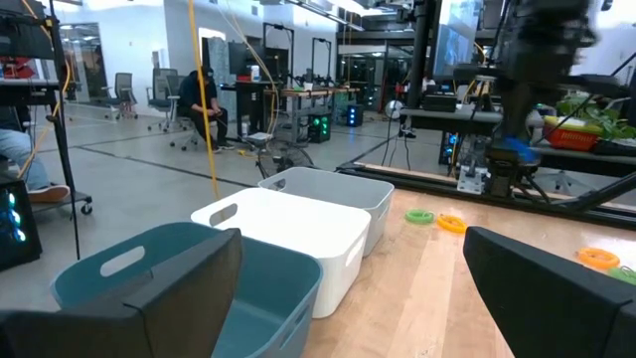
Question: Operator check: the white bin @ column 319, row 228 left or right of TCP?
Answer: Left, that's it.

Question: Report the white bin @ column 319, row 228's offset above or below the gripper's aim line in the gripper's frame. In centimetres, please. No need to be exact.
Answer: Move the gripper 16 centimetres down.

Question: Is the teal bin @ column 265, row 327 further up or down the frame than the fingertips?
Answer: The teal bin @ column 265, row 327 is further down in the frame.

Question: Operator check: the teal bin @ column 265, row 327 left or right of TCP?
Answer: Left, that's it.

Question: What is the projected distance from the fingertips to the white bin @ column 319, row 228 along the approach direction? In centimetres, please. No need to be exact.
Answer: The white bin @ column 319, row 228: 30 centimetres.

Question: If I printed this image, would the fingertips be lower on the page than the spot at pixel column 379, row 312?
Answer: No.

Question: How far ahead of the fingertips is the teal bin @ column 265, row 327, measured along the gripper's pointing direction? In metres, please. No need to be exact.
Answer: Around 0.16 metres forward.

